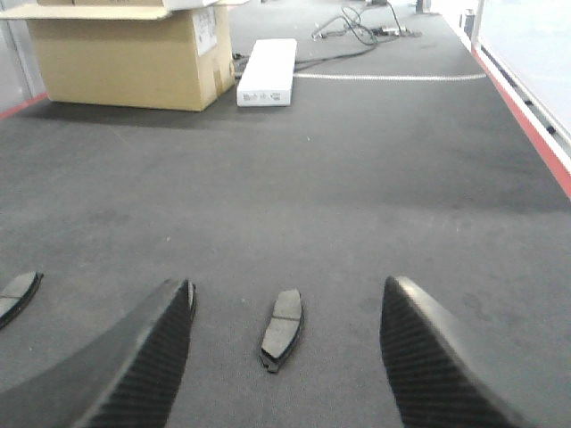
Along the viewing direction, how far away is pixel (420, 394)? 3.7 in
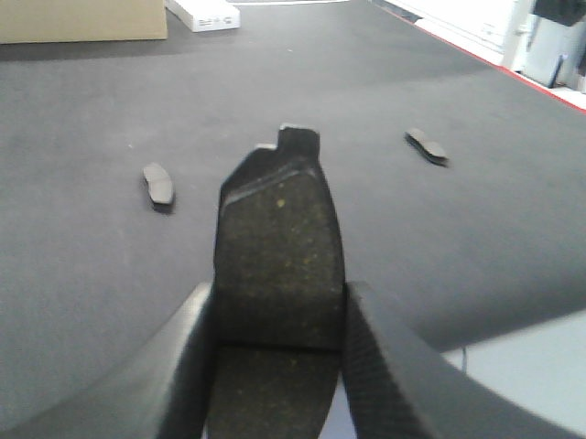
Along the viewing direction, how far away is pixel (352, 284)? 4.7 in
